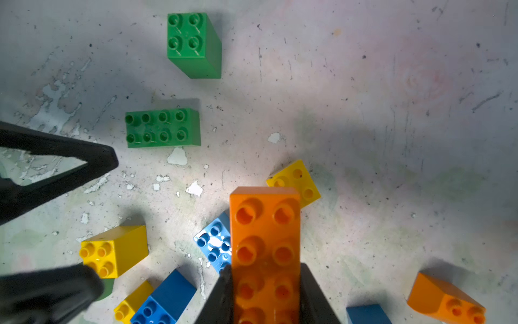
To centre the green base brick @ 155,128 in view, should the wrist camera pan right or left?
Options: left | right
left
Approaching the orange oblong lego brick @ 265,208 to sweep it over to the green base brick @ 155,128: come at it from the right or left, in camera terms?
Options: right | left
right
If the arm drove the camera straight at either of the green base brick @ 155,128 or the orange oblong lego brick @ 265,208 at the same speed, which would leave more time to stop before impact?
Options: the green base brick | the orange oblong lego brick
the green base brick
